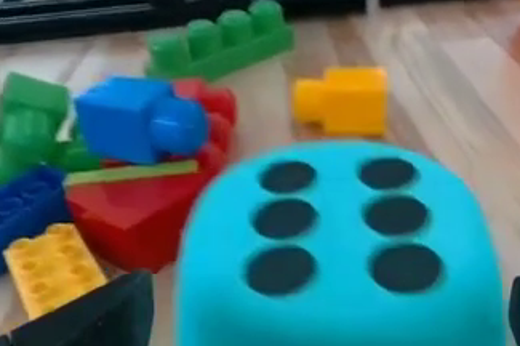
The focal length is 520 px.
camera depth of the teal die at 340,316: 11.1 centimeters.
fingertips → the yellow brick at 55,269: 15.2 centimeters.
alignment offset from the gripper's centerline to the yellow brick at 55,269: Left 10.7 centimeters / down 4.6 centimeters.
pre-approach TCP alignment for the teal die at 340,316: Right 0.1 centimeters / down 0.5 centimeters.
